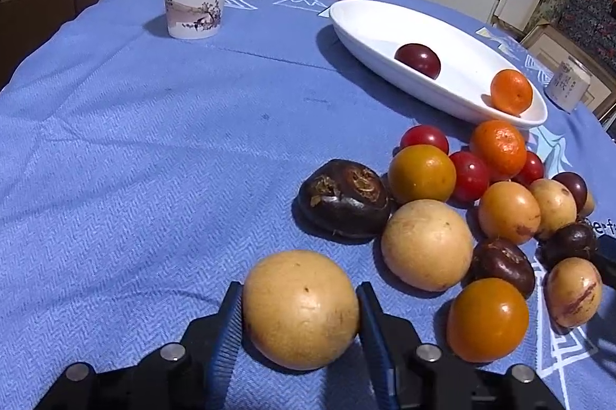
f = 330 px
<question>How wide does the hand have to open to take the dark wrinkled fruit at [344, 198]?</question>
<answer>4.3 cm.</answer>
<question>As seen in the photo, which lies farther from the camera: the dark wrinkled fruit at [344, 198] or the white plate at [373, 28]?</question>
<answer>The white plate.</answer>
